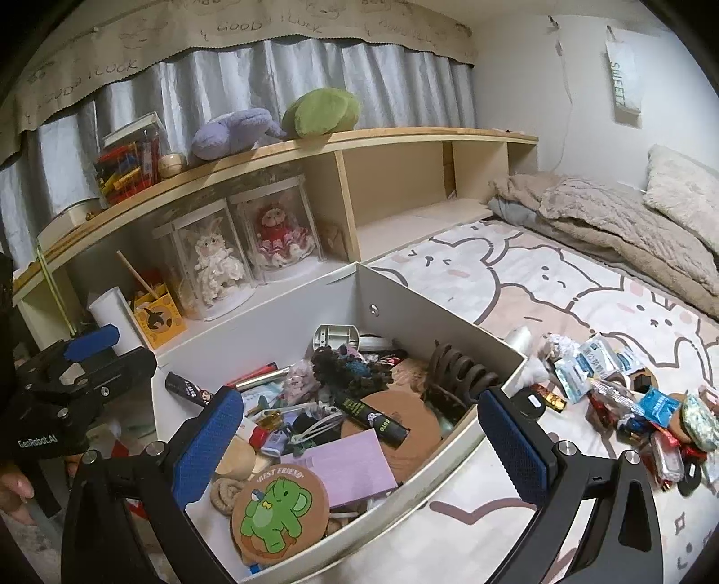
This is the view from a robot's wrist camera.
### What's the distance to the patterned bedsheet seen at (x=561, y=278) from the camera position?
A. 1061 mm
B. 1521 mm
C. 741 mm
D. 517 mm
D

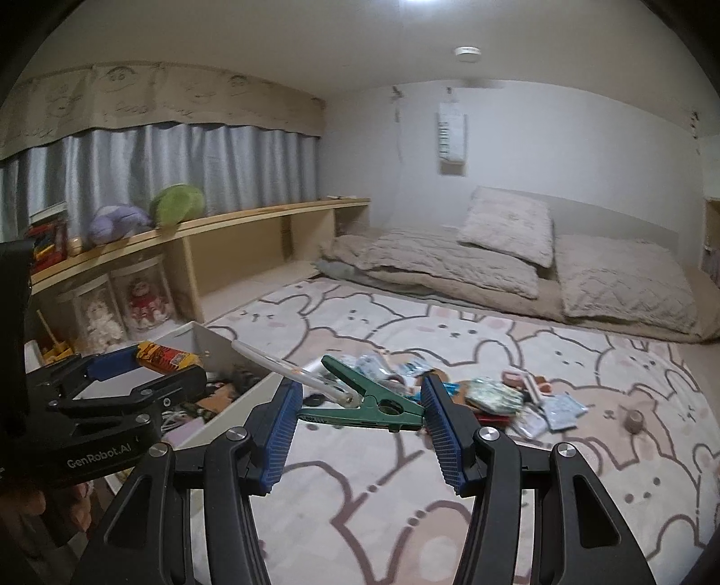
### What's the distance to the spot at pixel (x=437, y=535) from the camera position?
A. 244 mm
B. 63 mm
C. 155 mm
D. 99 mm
A

